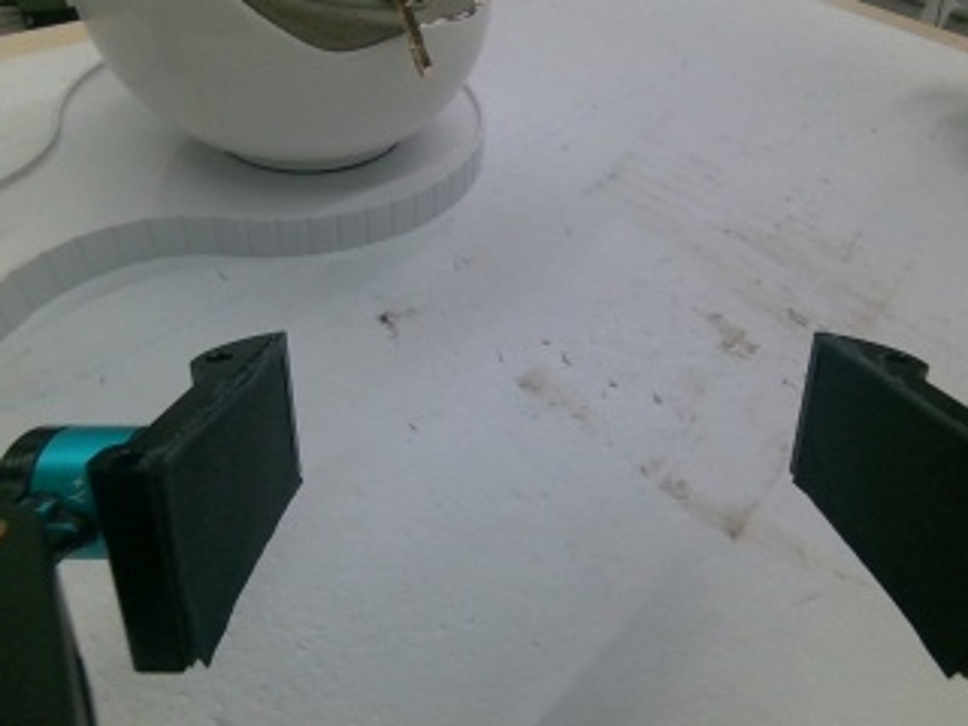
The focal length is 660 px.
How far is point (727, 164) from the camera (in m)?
0.307
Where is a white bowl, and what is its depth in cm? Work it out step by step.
Pixel: (300, 107)
Edges: (124, 83), (460, 87)
Span in the image = √((460 − 124)² + (87 − 83)²) = 336 px
Actual span ≈ 10.7 cm
Depth = focal length × actual span / span in the image = 660 × 10.7 / 336 = 21.0 cm
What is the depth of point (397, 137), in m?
0.229
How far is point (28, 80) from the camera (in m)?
0.291
